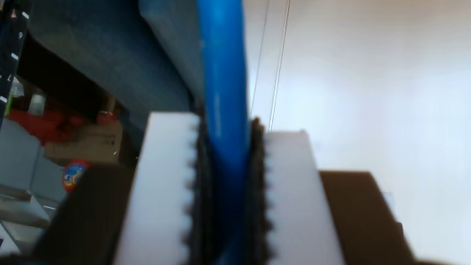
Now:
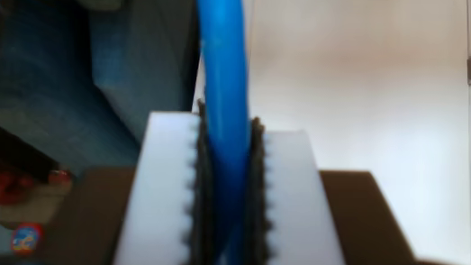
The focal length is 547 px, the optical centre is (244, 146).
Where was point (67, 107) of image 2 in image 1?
[114, 36]
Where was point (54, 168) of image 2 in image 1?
[102, 107]
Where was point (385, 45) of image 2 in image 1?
out of view
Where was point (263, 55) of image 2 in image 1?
out of view
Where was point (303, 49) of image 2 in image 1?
out of view
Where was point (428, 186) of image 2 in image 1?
[466, 127]
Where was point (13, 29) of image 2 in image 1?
out of view
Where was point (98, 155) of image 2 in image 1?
[143, 85]
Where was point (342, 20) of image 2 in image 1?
out of view
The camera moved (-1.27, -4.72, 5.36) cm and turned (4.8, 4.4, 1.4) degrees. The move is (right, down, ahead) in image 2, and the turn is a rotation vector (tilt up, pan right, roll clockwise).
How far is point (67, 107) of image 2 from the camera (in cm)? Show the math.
Match in image 1: (114, 36)
Lens distortion: small
Corrected for the turn = (114, 36) rotated by (-4.8, -4.4, -1.4) degrees = (69, 85)
Parallax in y = 85 − 107 = -22 px
Pixels from centre = 85 − 146 = -61 px
Depth = (focal length × move down − pixels from centre × move ahead) ÷ parallax = (547 × (-4.72) − (-61) × 5.36) ÷ (-22) = (-2581.84 − (-326.96)) ÷ (-22) = -2254.88 ÷ (-22) = 102.5 cm
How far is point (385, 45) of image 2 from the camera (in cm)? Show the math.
Match in image 1: out of view, so can't triangulate
Estimated depth ≈ 179.3 cm
